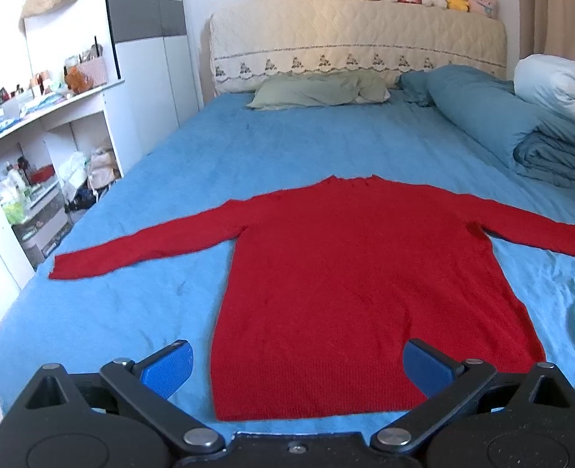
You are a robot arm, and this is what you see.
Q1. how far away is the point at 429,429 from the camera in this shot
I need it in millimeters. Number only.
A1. 56

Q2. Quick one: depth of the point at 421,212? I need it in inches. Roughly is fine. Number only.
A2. 23

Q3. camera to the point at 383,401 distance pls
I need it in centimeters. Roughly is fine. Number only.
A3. 29

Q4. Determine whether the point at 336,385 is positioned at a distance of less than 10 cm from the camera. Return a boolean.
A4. False

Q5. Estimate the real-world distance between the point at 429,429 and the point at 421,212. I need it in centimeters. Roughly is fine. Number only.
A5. 58

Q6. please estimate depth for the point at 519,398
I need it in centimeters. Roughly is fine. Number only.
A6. 6

